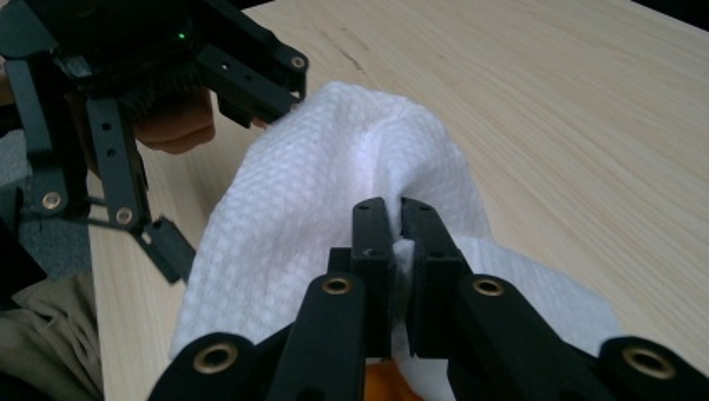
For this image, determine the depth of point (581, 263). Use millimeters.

225

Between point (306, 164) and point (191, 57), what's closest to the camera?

point (306, 164)

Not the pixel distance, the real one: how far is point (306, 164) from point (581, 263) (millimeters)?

200

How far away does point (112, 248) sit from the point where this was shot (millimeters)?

250

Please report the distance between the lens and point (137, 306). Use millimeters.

222

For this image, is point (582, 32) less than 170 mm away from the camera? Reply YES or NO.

NO.

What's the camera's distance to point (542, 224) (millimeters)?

244

